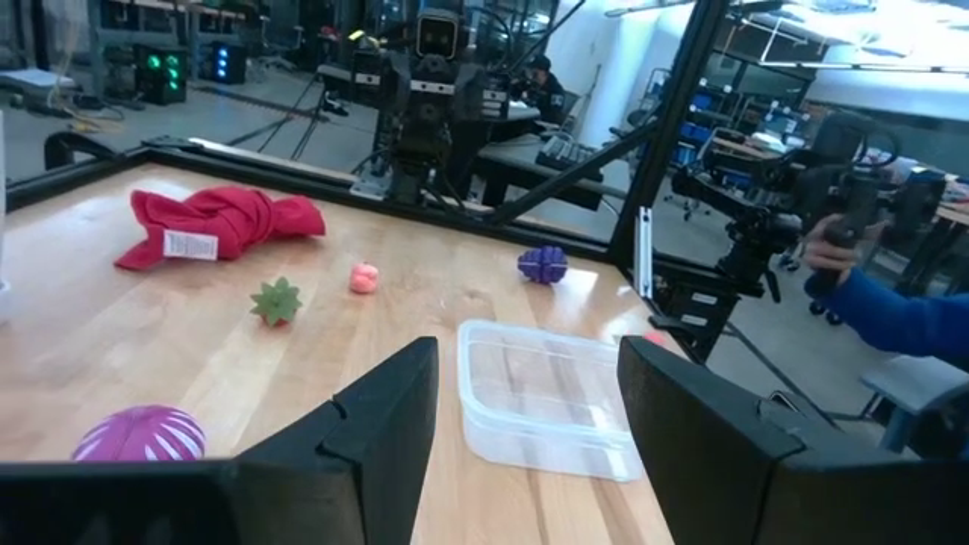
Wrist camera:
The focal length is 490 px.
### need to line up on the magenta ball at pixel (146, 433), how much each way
179 millimeters to the left and 99 millimeters down should do it.

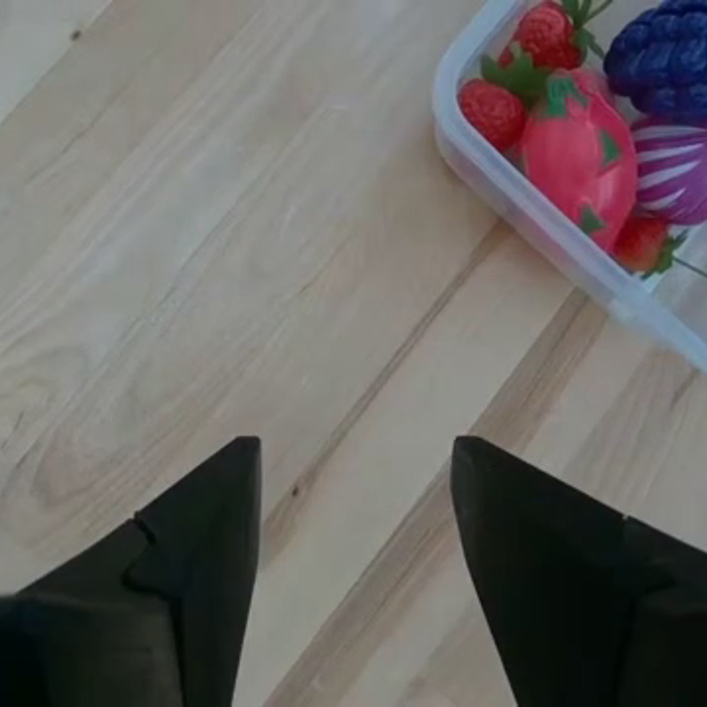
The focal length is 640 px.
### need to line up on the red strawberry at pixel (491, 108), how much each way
64 millimeters to the right and 63 millimeters up should do it.

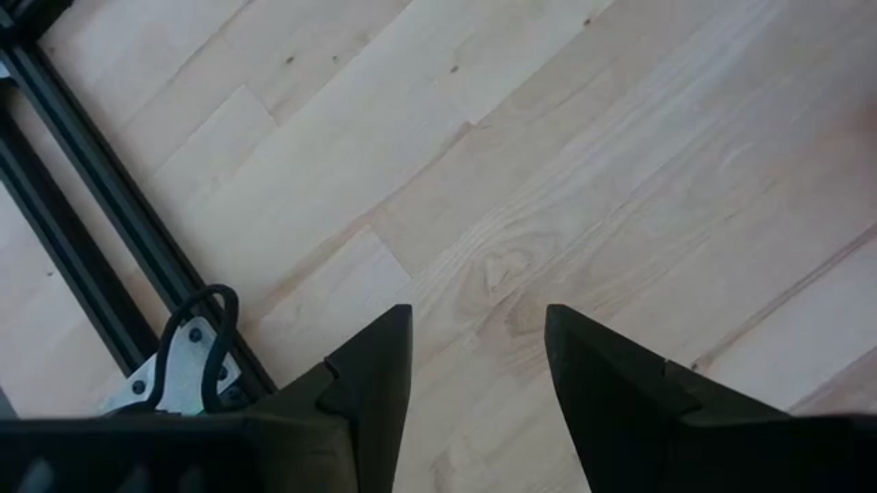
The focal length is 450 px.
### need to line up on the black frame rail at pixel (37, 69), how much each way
316 millimeters to the left and 71 millimeters up should do it.

